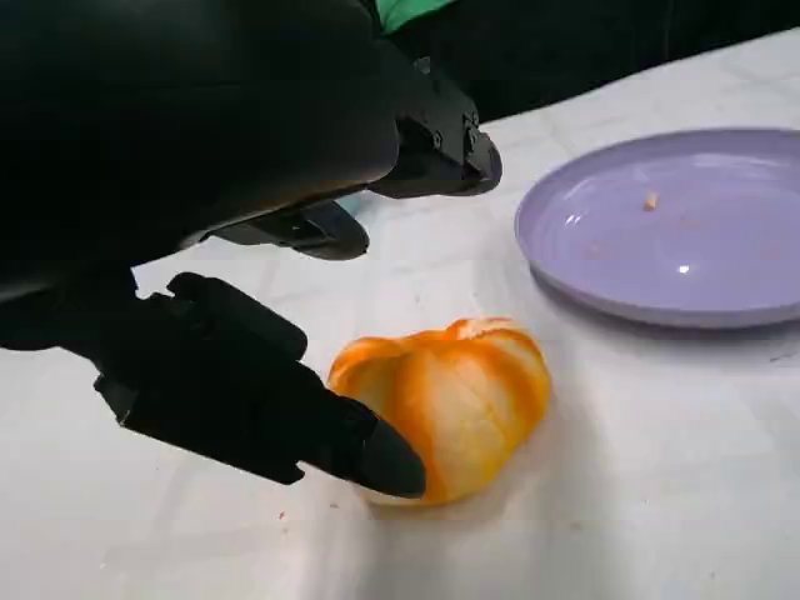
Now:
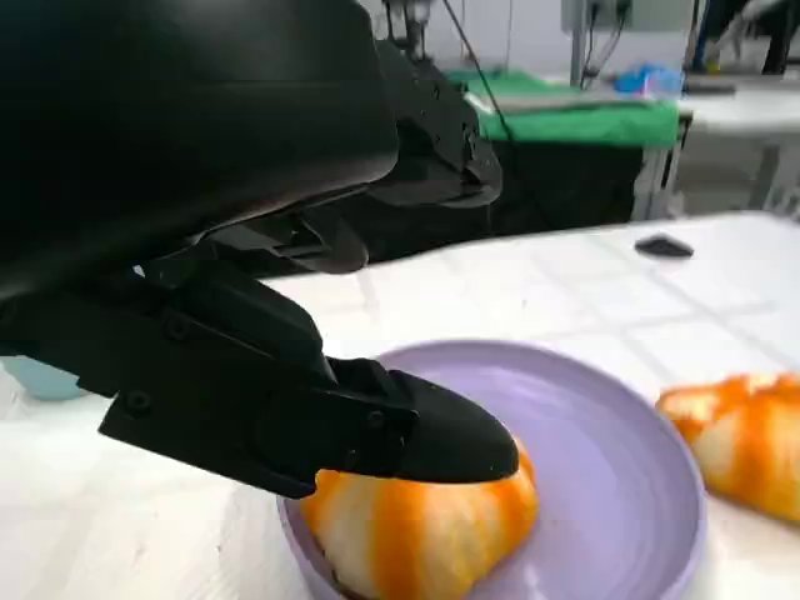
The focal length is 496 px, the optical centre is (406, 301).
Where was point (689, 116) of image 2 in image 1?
out of view
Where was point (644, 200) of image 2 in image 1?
out of view
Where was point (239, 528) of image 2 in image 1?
[489, 285]
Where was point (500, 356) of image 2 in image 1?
[710, 145]
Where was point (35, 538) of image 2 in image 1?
[345, 301]
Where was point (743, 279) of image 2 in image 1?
out of view
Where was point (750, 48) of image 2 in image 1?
out of view
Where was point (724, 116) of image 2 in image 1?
out of view
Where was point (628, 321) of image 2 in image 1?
out of view
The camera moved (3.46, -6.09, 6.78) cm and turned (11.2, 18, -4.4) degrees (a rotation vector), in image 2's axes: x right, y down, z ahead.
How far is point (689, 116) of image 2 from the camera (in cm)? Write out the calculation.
In image 1: out of view, so can't triangulate
Depth ~ 83.4 cm
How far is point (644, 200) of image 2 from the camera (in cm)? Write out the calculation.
In image 1: out of view, so can't triangulate
Depth ~ 87.9 cm
